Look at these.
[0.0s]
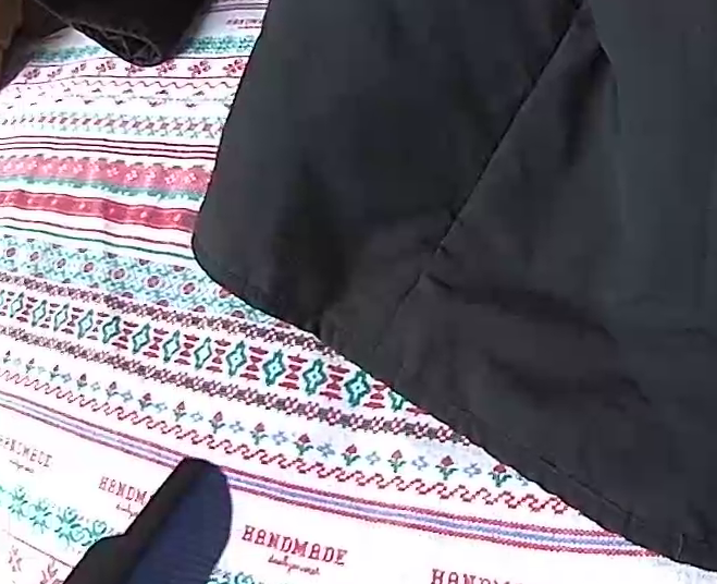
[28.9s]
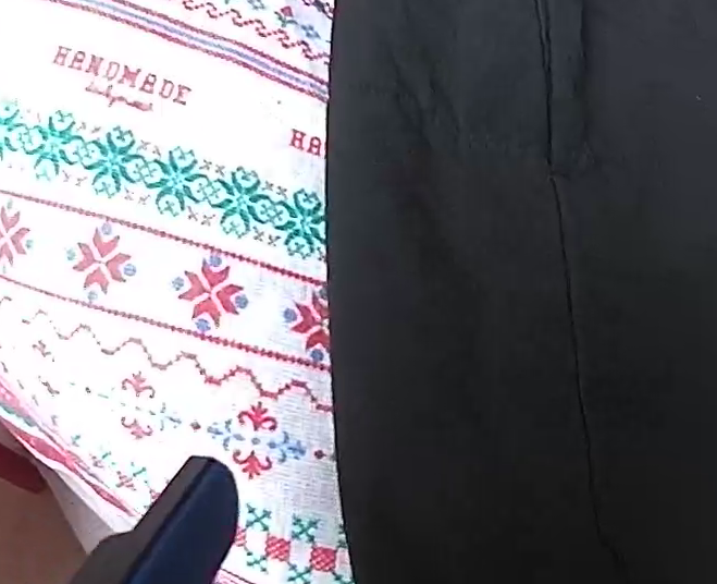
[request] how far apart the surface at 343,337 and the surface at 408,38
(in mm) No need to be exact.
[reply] 88 mm
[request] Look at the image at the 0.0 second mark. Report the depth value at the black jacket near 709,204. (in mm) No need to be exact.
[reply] 182 mm
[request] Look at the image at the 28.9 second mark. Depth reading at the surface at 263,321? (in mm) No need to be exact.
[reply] 144 mm
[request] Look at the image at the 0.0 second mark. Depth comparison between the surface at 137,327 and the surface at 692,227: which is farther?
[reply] the surface at 137,327
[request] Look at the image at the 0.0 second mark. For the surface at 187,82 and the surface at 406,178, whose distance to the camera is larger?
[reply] the surface at 187,82
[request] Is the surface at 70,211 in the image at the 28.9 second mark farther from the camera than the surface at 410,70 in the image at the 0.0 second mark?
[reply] no
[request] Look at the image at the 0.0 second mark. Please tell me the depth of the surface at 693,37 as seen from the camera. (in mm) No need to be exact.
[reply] 187 mm
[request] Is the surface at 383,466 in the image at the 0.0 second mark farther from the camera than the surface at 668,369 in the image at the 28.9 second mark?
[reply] yes
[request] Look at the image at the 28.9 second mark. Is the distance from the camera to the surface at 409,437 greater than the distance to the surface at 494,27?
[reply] no
